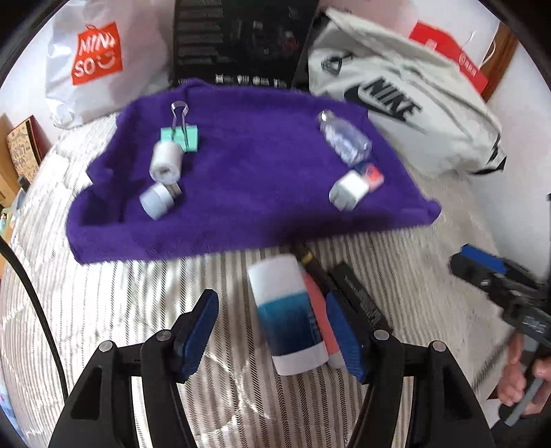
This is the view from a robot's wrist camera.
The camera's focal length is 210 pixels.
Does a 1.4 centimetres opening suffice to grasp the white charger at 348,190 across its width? No
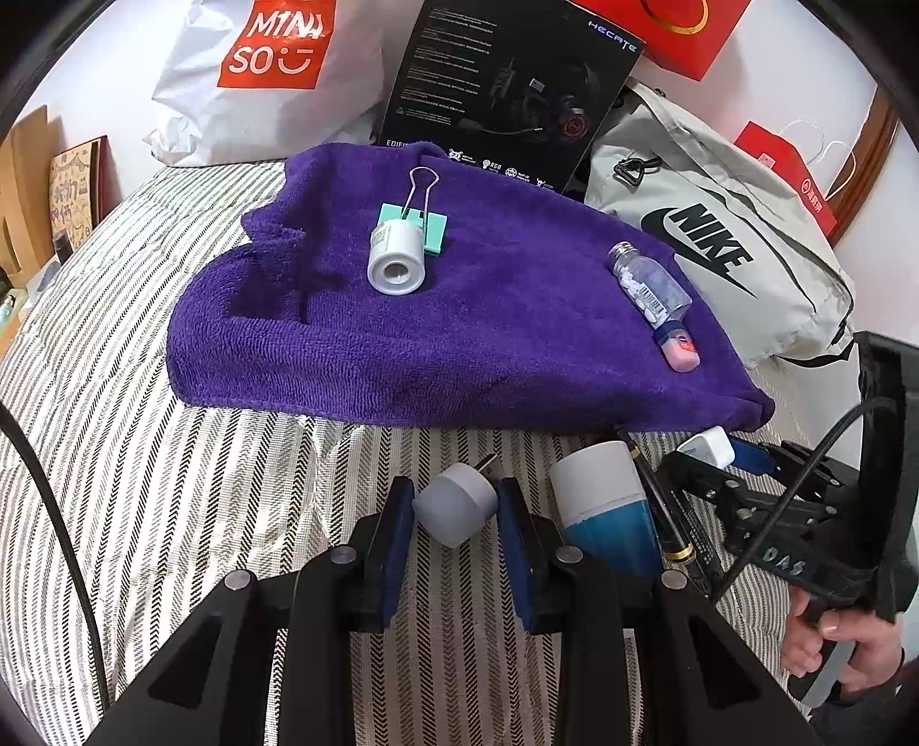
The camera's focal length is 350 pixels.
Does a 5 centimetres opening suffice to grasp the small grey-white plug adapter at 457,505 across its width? Yes
